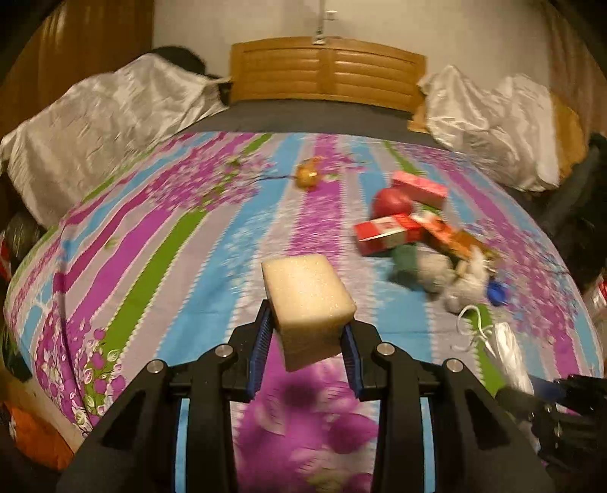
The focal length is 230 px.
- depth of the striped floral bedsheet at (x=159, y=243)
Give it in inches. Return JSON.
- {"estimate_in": 13.1}
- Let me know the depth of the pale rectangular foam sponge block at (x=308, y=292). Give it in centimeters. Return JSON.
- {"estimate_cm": 9.3}
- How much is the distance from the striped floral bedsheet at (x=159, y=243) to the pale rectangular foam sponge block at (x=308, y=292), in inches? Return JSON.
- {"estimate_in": 13.5}
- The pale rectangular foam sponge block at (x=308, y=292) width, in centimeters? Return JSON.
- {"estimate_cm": 3.2}
